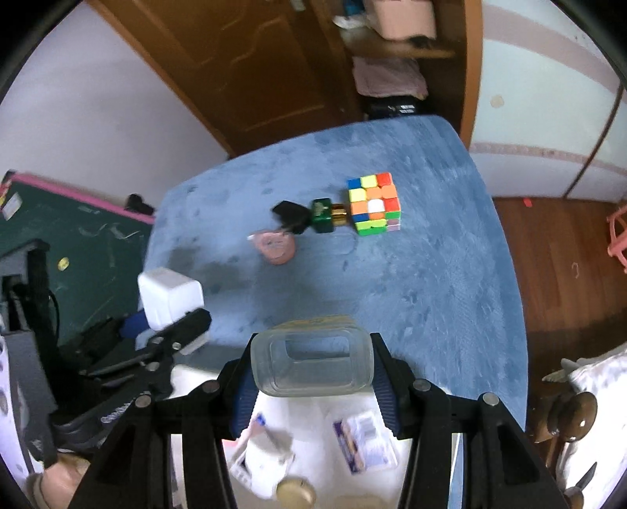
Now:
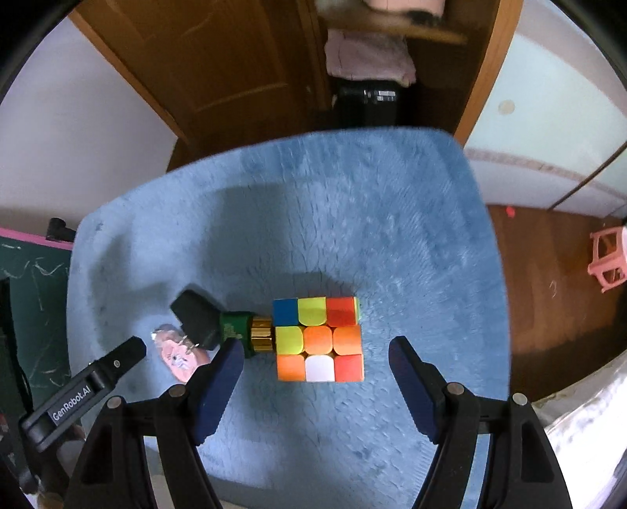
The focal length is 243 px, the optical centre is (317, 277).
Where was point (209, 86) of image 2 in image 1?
[257, 108]
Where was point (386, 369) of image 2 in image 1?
[417, 233]
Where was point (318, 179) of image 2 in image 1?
[364, 144]
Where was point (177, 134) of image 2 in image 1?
[226, 150]
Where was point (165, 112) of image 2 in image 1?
[217, 131]
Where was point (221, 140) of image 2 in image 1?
hidden
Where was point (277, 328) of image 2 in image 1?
[351, 191]
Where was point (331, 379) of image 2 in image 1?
[383, 209]
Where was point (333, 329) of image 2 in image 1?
[381, 187]
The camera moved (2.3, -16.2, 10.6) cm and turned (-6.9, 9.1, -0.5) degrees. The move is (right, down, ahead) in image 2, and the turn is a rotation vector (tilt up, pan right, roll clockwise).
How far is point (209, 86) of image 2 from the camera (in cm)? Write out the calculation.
In image 1: (257, 108)
Lens distortion: too large to triangulate
Depth ≈ 79.3 cm
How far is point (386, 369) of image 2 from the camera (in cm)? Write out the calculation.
In image 1: (417, 233)
Lens distortion: too large to triangulate
Depth ≈ 18.1 cm
